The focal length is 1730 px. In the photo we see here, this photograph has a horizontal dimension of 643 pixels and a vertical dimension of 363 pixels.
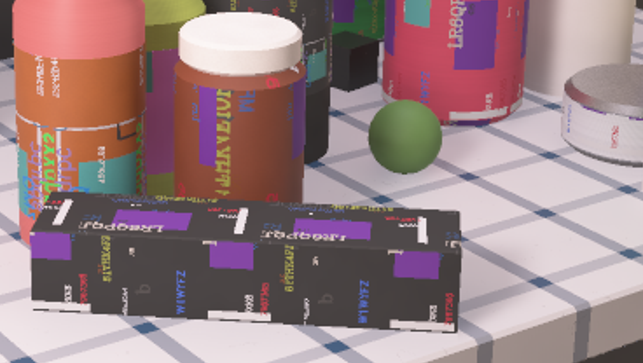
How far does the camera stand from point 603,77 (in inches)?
38.68

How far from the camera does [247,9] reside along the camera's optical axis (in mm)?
897

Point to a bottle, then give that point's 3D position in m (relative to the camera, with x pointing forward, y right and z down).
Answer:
(79, 65), at (0.785, -0.111, -0.053)

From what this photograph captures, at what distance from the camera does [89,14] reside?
780mm

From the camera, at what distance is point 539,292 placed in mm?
800

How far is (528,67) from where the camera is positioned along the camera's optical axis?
1.064 meters

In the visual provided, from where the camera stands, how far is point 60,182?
807 millimetres

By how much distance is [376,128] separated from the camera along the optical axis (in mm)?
915
